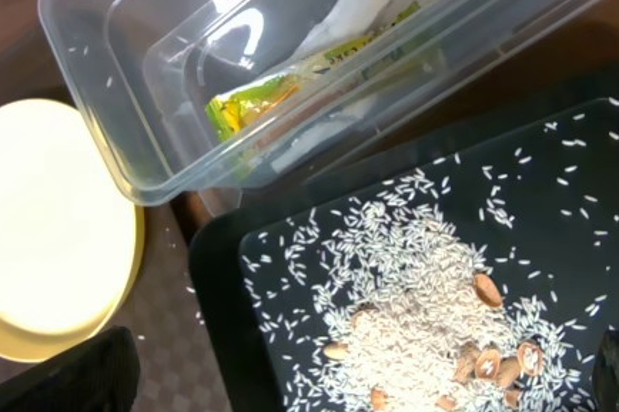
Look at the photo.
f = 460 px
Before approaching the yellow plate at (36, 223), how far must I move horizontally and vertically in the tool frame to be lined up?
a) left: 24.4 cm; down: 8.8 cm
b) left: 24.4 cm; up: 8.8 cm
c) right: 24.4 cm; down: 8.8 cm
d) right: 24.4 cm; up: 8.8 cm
a) left: 24.4 cm; down: 8.8 cm
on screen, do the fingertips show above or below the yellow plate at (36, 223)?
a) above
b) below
b) below
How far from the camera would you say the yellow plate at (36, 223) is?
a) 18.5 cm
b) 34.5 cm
b) 34.5 cm
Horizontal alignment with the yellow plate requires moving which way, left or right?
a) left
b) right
a) left
